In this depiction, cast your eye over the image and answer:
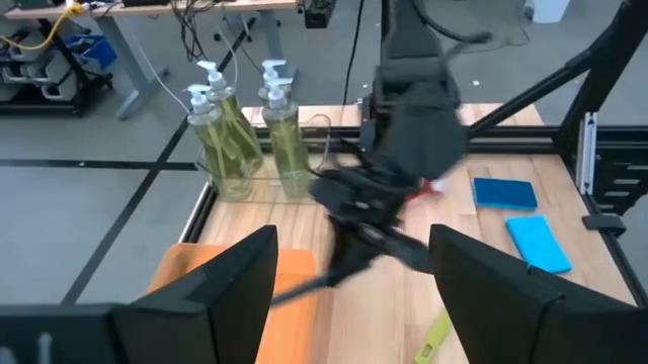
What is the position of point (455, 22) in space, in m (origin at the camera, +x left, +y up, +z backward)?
(-1.210, 1.530, -3.063)

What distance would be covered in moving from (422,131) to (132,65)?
9.561 ft

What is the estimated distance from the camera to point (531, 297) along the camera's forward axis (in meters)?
0.062

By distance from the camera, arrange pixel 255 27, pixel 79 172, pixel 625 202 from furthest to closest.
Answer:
pixel 255 27
pixel 79 172
pixel 625 202

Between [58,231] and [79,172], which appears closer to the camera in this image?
[58,231]

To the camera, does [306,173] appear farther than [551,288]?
Yes

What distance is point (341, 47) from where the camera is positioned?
2890 millimetres

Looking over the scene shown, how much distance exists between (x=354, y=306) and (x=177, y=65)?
308.9cm

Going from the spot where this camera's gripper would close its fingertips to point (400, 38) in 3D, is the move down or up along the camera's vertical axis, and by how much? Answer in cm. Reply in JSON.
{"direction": "up", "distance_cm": 17.6}

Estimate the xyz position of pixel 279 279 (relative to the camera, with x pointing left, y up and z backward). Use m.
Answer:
(0.080, -0.162, -0.561)

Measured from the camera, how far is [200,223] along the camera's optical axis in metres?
0.647

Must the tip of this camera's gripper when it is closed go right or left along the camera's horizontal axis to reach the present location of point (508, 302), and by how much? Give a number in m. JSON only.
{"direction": "right", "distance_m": 0.028}

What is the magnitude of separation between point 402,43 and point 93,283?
5.958ft

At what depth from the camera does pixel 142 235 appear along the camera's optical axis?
1.720 metres

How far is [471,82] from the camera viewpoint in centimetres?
239.7

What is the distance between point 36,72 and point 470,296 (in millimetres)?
3122

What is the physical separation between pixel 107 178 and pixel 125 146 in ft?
1.014

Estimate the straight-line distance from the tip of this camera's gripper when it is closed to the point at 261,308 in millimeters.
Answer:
38

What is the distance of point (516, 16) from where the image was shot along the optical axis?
3.018 m

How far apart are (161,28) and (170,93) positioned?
4.406ft

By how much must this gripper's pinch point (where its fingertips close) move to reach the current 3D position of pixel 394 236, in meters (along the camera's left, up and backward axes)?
(-0.055, -0.030, -0.205)

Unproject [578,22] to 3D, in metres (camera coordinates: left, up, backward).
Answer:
(-2.204, 1.420, -2.834)

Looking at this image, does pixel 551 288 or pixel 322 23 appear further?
pixel 322 23

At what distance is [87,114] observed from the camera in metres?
2.561

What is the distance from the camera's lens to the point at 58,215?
1.874 metres

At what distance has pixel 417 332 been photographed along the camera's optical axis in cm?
48.2

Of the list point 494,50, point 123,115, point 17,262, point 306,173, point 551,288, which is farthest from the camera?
point 494,50
